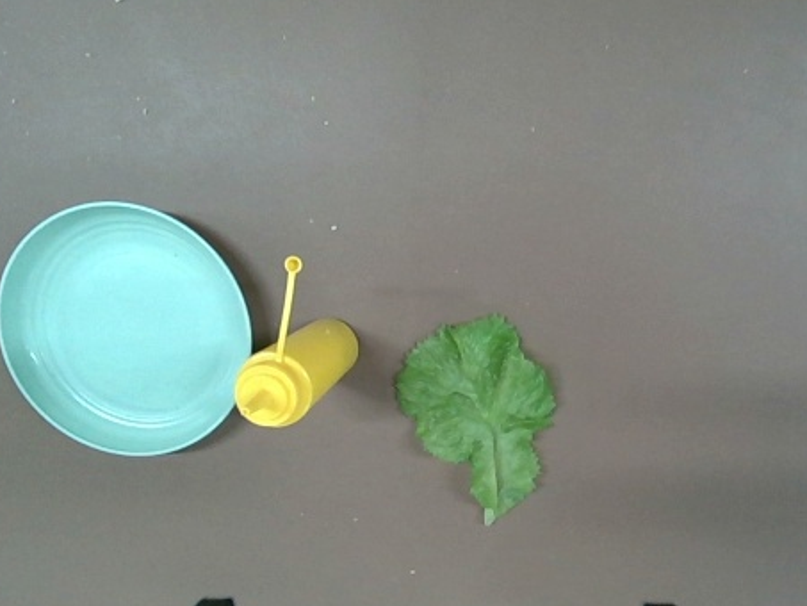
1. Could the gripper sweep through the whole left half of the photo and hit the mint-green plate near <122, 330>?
yes
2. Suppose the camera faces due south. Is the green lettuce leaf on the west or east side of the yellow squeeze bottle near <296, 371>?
west
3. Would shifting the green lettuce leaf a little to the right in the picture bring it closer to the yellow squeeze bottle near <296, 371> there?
no
